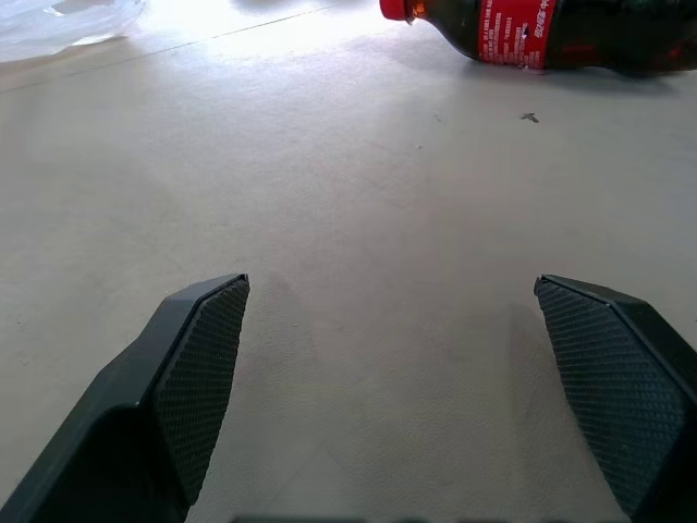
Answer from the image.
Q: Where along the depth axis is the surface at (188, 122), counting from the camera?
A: 20.0 centimeters
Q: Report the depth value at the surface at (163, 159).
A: 18.0 centimeters
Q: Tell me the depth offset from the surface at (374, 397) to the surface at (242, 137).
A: 8.6 centimeters
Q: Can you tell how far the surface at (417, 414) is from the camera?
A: 9.8 centimeters
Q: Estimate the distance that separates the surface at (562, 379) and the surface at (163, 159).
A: 16.7 centimeters
